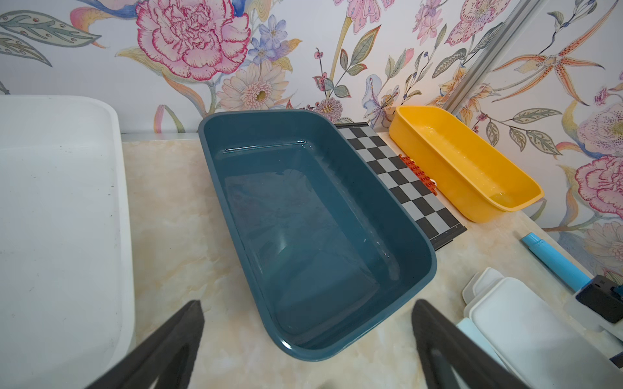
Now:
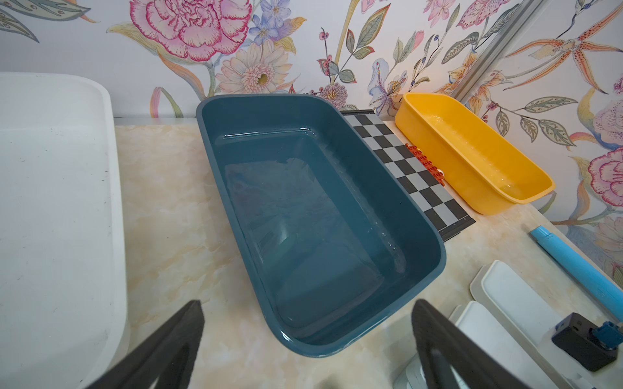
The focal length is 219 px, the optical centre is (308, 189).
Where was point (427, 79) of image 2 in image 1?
[419, 92]
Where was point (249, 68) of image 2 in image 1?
[248, 85]
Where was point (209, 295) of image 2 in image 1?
[210, 304]
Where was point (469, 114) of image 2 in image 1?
[460, 125]
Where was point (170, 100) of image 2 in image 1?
[173, 117]
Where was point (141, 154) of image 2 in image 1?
[145, 169]
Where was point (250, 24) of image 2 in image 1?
[249, 46]
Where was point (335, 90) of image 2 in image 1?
[331, 104]
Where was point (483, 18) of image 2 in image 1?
[469, 36]
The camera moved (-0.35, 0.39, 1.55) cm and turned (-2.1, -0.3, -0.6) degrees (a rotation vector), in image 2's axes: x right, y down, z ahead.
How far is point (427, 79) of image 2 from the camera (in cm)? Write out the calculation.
Same point in image 1: (419, 92)
Lens distortion: small, but non-square pixels can throw off triangulation
Depth ≈ 61.6 cm
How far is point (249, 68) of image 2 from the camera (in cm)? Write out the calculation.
Same point in image 1: (248, 85)
Lens distortion: small, but non-square pixels can throw off triangulation
Depth ≈ 40.1 cm
